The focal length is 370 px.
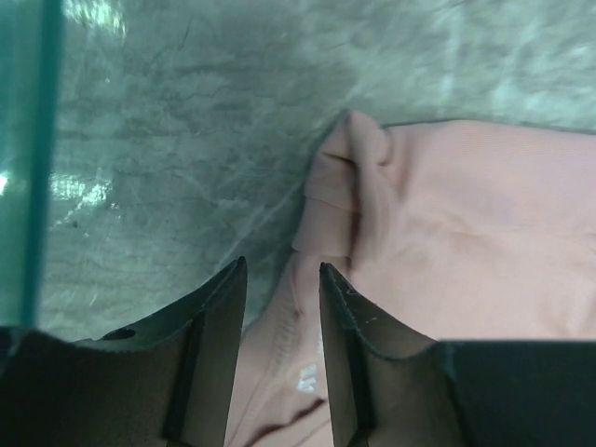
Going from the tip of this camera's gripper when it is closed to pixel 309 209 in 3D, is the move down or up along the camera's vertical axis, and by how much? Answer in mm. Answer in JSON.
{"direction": "up", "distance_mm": 25}

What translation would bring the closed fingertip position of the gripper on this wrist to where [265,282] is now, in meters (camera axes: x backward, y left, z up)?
(-0.029, 0.009, -0.010)

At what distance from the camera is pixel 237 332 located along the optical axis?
0.414ft

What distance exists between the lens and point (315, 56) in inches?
5.55

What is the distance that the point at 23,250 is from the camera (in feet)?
0.46

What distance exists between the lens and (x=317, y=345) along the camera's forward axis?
20.1 centimetres

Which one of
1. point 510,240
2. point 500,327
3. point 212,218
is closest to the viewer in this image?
point 212,218

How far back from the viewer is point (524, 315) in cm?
24.8

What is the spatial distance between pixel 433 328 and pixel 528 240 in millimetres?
77

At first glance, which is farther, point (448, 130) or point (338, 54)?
point (448, 130)

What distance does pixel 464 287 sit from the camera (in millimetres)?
220

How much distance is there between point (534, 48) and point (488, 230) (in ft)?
0.30

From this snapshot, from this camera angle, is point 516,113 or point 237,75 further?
point 516,113

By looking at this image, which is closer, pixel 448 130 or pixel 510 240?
pixel 448 130

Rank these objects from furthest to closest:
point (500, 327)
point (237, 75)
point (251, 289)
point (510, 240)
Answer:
point (500, 327) > point (510, 240) > point (251, 289) > point (237, 75)

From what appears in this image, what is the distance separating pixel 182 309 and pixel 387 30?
0.13 meters

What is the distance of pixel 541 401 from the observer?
0.099 feet

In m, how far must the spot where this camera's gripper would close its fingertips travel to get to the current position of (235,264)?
0.02

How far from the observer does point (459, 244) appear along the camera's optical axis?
202 mm

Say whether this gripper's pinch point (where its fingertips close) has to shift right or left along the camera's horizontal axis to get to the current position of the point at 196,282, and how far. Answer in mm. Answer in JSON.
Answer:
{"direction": "left", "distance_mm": 40}

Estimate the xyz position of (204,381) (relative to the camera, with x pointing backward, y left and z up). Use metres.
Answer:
(-0.086, 0.022, -0.037)

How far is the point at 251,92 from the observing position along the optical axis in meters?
0.14

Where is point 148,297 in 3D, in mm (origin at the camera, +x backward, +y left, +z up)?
(-163, 66, -32)

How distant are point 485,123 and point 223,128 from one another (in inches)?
4.93

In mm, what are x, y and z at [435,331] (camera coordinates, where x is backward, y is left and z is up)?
(-229, -88, -66)

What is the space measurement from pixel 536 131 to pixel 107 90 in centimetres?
20.0
